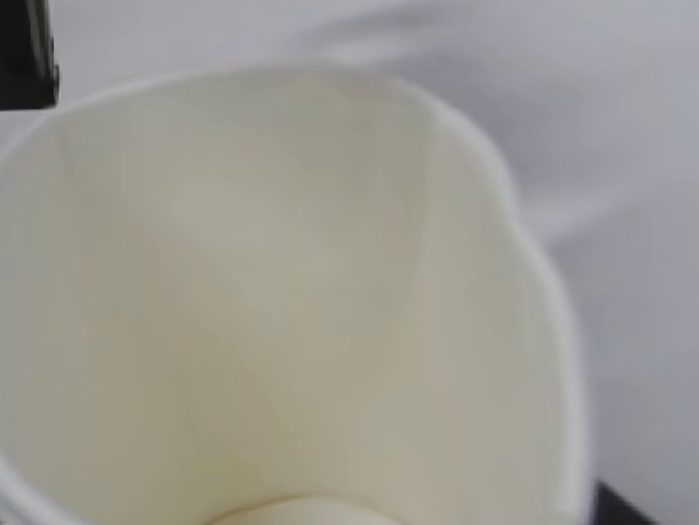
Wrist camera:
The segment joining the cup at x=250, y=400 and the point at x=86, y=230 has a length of 0.05 m.
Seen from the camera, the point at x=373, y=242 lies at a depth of 0.13 m.
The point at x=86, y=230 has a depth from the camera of 0.12 m.
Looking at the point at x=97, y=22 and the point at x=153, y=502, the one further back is the point at x=97, y=22.
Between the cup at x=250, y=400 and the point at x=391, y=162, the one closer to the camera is the point at x=391, y=162.
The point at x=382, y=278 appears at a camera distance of 0.13 m.
